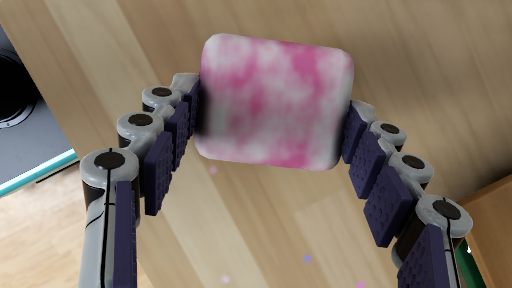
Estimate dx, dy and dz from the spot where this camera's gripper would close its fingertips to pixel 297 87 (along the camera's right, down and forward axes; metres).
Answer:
(0.011, -0.016, -0.002)

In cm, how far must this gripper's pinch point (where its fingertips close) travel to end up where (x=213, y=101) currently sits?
2.8

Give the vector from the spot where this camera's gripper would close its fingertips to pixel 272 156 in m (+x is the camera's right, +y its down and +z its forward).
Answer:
(0.000, 0.015, 0.003)

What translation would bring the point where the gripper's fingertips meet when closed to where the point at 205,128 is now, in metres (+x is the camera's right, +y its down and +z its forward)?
(-0.030, 0.002, -0.001)

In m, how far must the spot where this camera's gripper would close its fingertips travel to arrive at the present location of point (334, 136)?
0.029

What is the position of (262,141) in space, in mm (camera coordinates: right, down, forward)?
(3, -1, 150)

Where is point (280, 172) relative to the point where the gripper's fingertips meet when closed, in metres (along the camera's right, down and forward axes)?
(0.010, 0.030, 0.089)

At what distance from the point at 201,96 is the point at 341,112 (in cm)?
6.4

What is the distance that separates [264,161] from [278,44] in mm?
54

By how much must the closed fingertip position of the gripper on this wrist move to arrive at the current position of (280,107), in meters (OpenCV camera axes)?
(0.004, -0.007, -0.001)

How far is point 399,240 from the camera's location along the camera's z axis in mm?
105

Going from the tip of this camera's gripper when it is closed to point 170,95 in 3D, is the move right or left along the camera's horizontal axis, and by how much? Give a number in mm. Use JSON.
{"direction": "left", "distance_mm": 41}

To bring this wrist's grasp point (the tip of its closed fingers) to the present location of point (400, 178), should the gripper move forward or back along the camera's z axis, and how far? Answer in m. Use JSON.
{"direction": "back", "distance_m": 0.041}

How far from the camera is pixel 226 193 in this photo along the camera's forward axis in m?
0.239

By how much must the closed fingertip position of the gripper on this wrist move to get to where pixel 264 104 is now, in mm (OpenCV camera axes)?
(-4, -9, -1)

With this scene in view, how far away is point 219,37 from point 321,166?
2.96 inches

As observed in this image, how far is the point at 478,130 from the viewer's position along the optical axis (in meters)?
0.242

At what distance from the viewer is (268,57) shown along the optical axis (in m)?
0.146

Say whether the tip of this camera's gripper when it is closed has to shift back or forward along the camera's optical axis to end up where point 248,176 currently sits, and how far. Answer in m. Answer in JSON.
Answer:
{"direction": "forward", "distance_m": 0.089}

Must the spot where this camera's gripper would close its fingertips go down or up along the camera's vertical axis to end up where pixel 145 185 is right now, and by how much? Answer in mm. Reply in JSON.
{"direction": "down", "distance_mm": 21}
